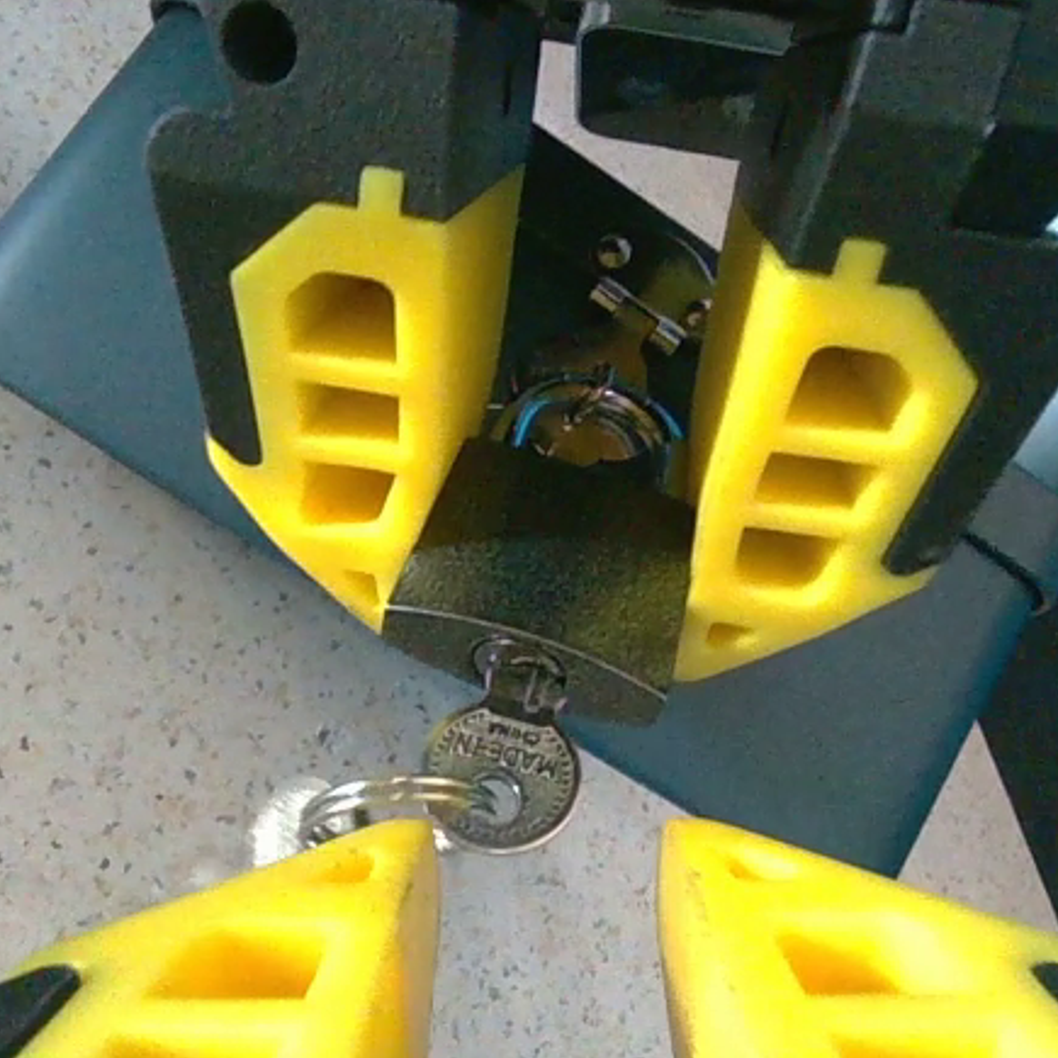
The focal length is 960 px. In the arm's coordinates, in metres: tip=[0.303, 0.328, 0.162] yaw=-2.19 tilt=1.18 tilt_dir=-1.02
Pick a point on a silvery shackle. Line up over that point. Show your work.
Silvery shackle: at (592, 426)
Spot straight below the gripper: (486, 881)
Gap right in the picture: about 0.005 m
Gap up in the picture: about 0.054 m
Picture right, in the arm's axes = (cos(yaw), sin(yaw)) = (cos(-2.19), sin(-2.19)) = (-0.580, -0.814)
Picture up, in the arm's axes = (-sin(yaw), cos(yaw)) = (0.814, -0.580)
Move = gap right * picture right + gap up * picture up = 0.005 * (-0.580, -0.814) + 0.054 * (0.814, -0.580) = (0.041, -0.035) m
New position = tip + move = (0.303, 0.328) + (0.041, -0.035) = (0.344, 0.293) m
Distance to move = sqrt(0.041^2 + (-0.035)^2) = 0.054 m
Lined up before the move (within 0.02 m)? 0.054 >= 0.02, so no
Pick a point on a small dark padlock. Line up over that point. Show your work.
Small dark padlock: at (543, 580)
Spot straight below the gripper: (486, 881)
Gap right in the picture: about -0.004 m
Gap up in the picture: about 0.029 m
Picture right, in the arm's axes = (cos(yaw), sin(yaw)) = (cos(-2.19), sin(-2.19)) = (-0.580, -0.814)
Picture up, in the arm's axes = (-sin(yaw), cos(yaw)) = (0.814, -0.580)
Move = gap right * picture right + gap up * picture up = -0.004 * (-0.580, -0.814) + 0.029 * (0.814, -0.580) = (0.026, -0.014) m
New position = tip + move = (0.303, 0.328) + (0.026, -0.014) = (0.329, 0.314) m
Distance to move = sqrt(0.026^2 + (-0.014)^2) = 0.030 m
Lined up before the move (within 0.02 m)? 0.030 >= 0.02, so no
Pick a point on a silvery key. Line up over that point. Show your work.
Silvery key: at (502, 774)
Spot straight below the gripper: (486, 881)
Gap right in the picture: about 0.000 m
Gap up in the picture: about 0.011 m
Picture right, in the arm's axes = (cos(yaw), sin(yaw)) = (cos(-2.19), sin(-2.19)) = (-0.580, -0.814)
Picture up, in the arm's axes = (-sin(yaw), cos(yaw)) = (0.814, -0.580)
Move = gap right * picture right + gap up * picture up = 0.000 * (-0.580, -0.814) + 0.011 * (0.814, -0.580) = (0.009, -0.006) m
New position = tip + move = (0.303, 0.328) + (0.009, -0.006) = (0.312, 0.322) m
Distance to move = sqrt(0.009^2 + (-0.006)^2) = 0.011 m
Lined up before the move (within 0.02 m)? 0.011 < 0.02, so yes
